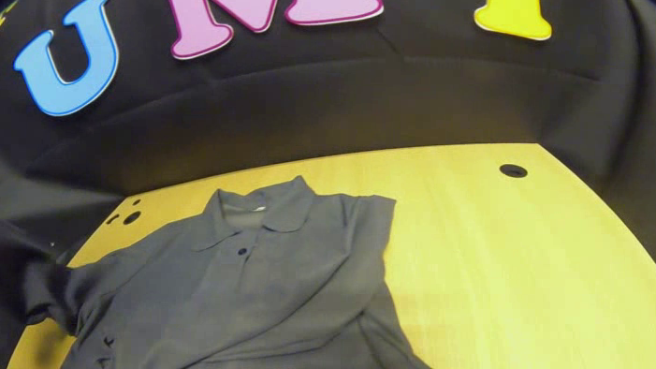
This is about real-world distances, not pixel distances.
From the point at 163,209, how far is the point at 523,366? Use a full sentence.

Between the point at 163,209 and the point at 523,366, the distance is 28.6 inches.

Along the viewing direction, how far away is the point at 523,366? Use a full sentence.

The distance between the lens and the point at 523,366 is 7.0 inches.

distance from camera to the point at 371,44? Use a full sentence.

The distance from the camera to the point at 371,44 is 18.1 inches.

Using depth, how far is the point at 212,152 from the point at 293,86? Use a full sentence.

The 3D distance between the point at 212,152 and the point at 293,86 comes to 9.9 inches.

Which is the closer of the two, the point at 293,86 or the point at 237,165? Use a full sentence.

Weighing the point at 293,86 against the point at 237,165 for camera distance, the nearer is the point at 293,86.

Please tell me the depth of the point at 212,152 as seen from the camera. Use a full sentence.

The camera is separated from the point at 212,152 by 25.1 inches.

